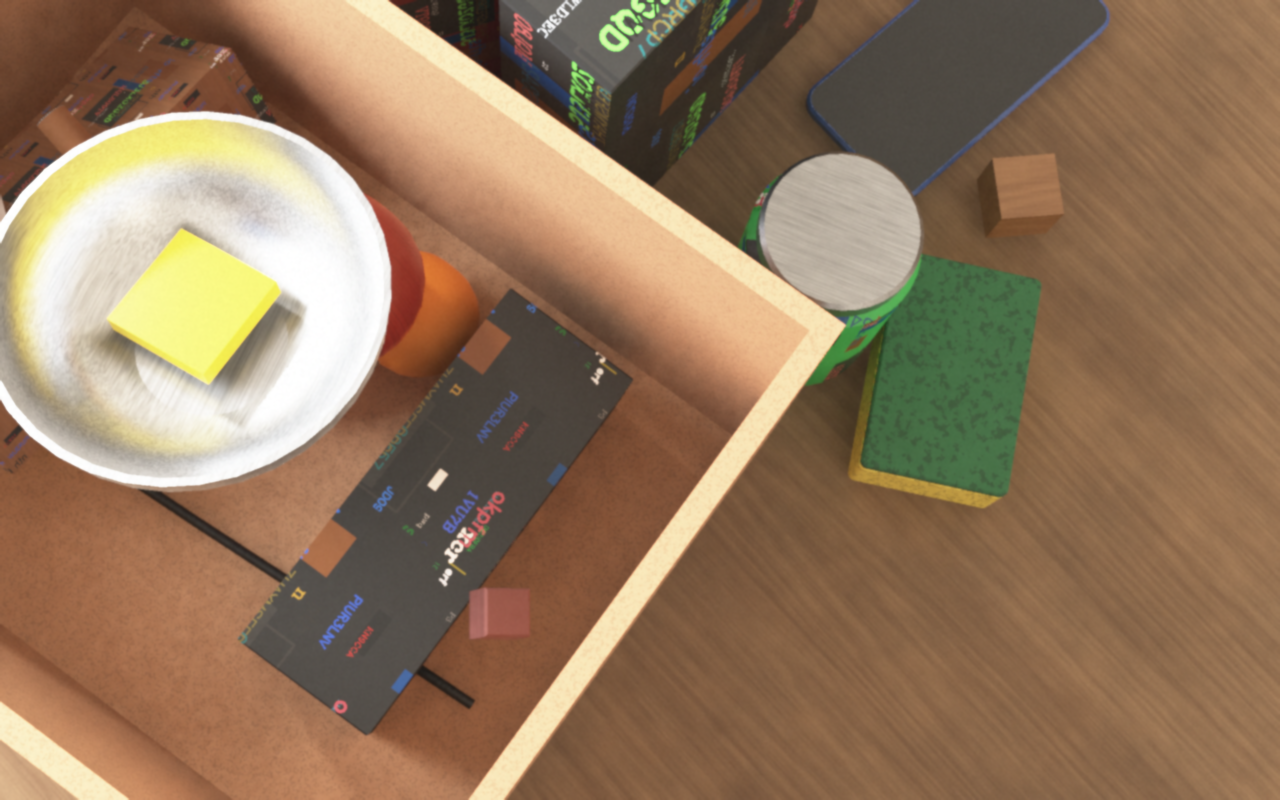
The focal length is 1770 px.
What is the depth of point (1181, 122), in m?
0.932
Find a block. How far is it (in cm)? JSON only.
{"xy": [1020, 195], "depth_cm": 88.4}
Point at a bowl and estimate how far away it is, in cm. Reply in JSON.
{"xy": [115, 241], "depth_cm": 72.7}
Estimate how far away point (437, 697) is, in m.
0.841
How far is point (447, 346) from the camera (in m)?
0.829
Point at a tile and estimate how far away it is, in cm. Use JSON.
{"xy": [194, 306], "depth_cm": 71.3}
